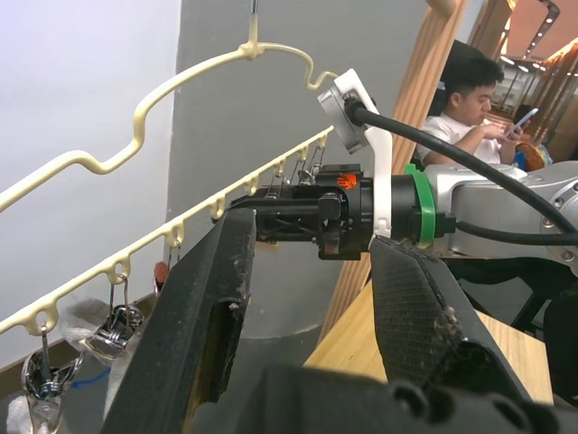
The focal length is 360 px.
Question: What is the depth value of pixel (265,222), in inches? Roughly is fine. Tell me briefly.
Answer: The estimated depth of pixel (265,222) from the camera is 9 inches.

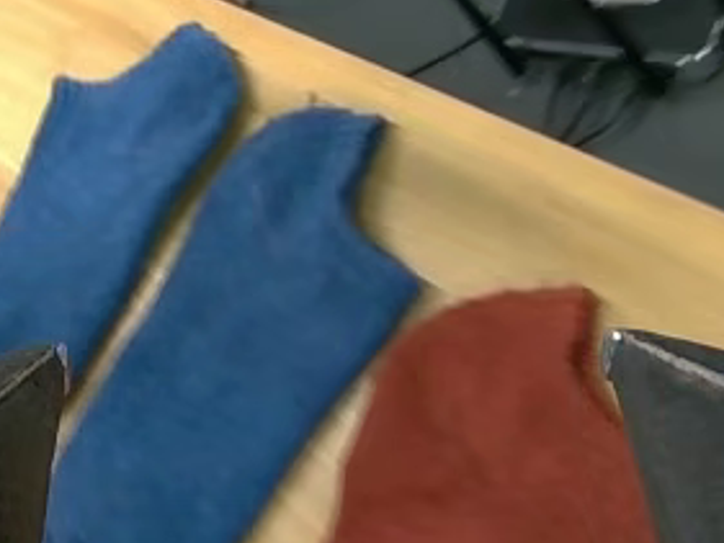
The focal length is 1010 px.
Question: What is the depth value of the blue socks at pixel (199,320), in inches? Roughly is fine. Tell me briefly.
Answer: The estimated depth of the blue socks at pixel (199,320) from the camera is 13 inches.

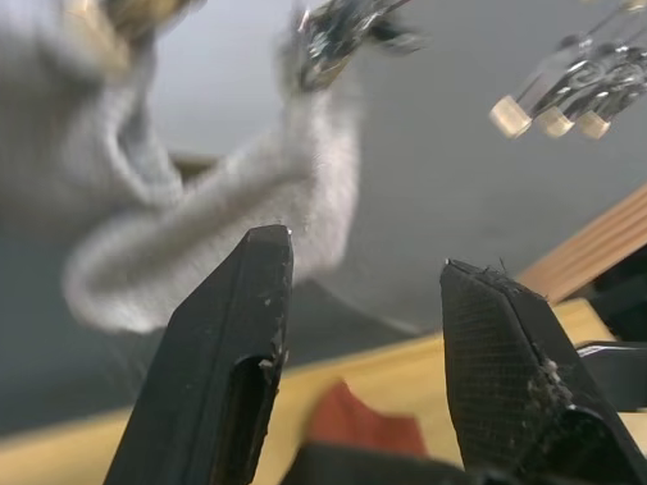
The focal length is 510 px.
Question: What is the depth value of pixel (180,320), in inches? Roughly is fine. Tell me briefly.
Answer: The estimated depth of pixel (180,320) from the camera is 3 inches.

